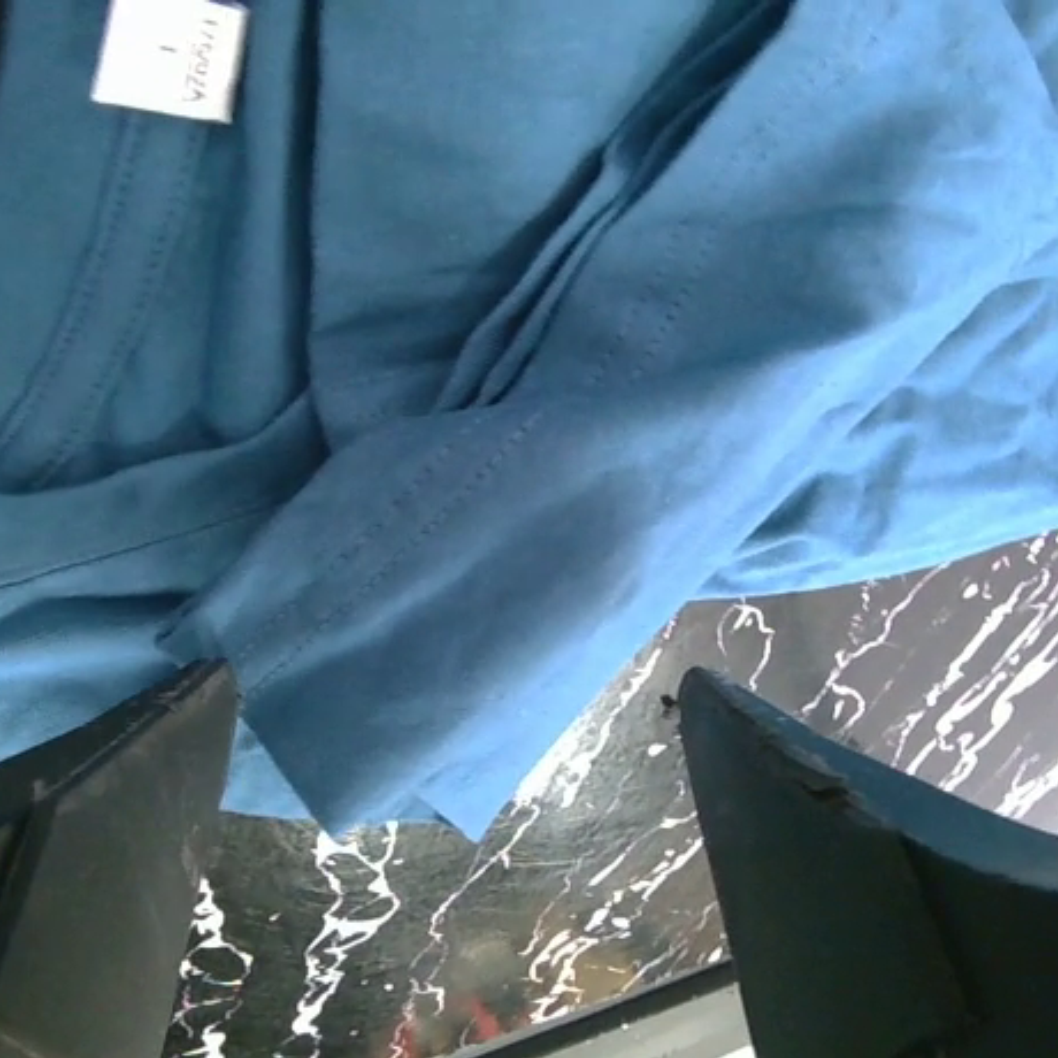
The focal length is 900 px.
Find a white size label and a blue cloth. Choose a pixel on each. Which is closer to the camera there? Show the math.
White size label: at (173, 51), depth ≈ 10.9 cm
Blue cloth: at (562, 320), depth ≈ 15.5 cm
Compare the depths: 10.9 < 15.5
Closer: white size label
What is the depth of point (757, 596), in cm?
26.6
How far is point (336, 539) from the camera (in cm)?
13.7
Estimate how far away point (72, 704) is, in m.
0.166
